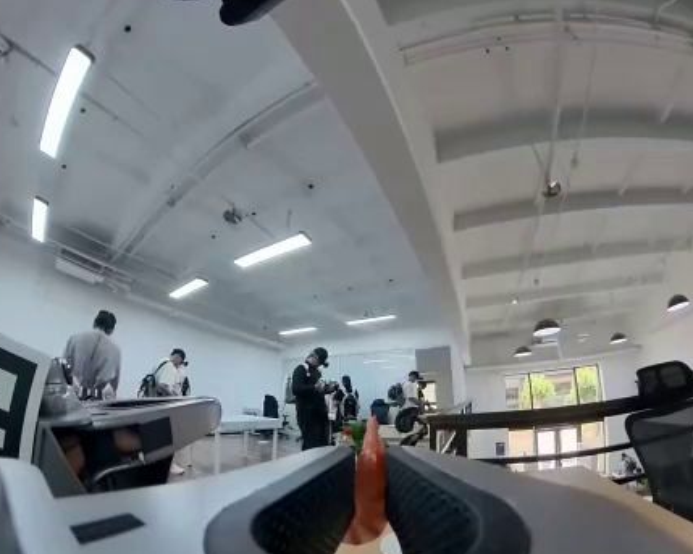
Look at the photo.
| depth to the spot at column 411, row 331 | 586cm |
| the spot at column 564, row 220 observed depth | 313cm |
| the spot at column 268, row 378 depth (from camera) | 646cm |
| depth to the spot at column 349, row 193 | 328cm |
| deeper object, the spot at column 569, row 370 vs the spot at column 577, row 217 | the spot at column 569, row 370 |
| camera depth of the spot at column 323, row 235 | 407cm |
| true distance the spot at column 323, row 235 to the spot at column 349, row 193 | 99cm |
